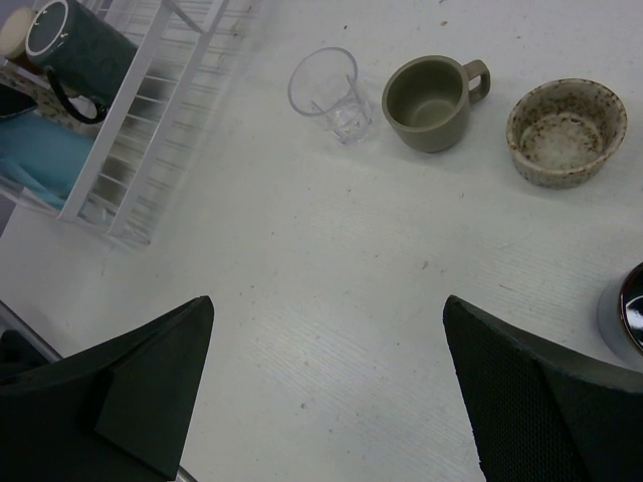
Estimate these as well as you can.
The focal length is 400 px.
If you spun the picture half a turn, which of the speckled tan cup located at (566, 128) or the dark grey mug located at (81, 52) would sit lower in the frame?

the dark grey mug

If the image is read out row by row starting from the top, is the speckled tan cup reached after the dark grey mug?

yes

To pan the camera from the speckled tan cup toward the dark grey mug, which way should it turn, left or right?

left

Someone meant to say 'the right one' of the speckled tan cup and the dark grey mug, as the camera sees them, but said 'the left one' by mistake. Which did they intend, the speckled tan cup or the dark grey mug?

the speckled tan cup

